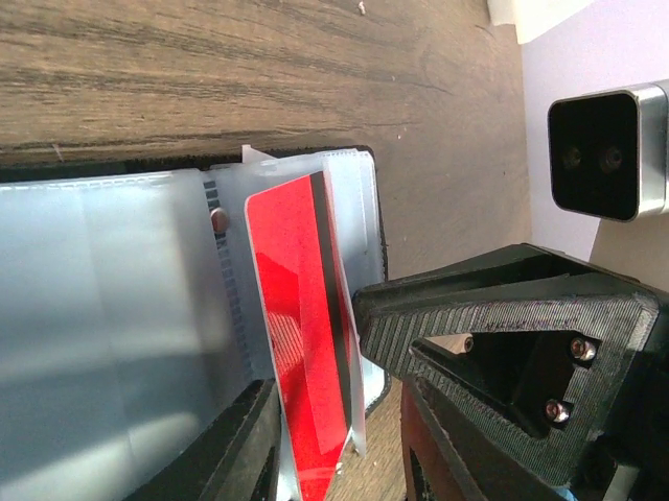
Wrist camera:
### what is distance of the spot at pixel (134, 215) to the camera
about 76 mm

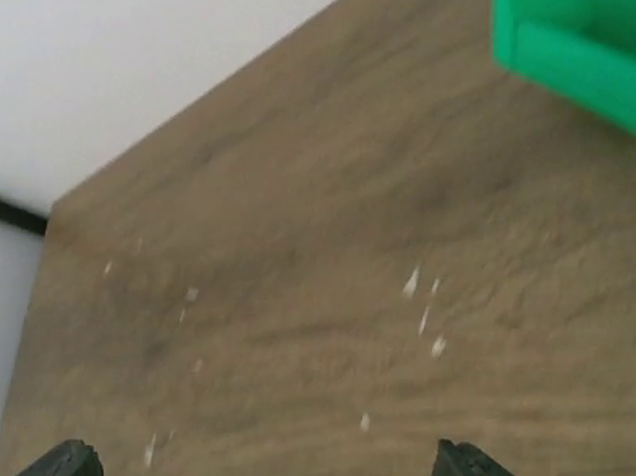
### what is distance of the spot at pixel (424, 175) to the camera
about 411 mm

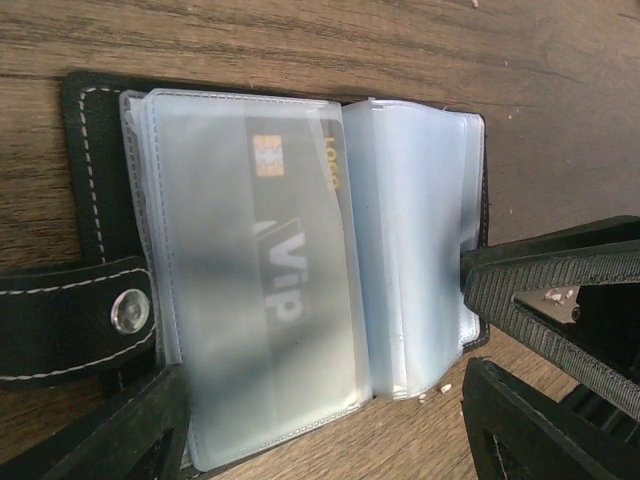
### what is distance of the spot at pixel (290, 187) to the camera
about 107 mm

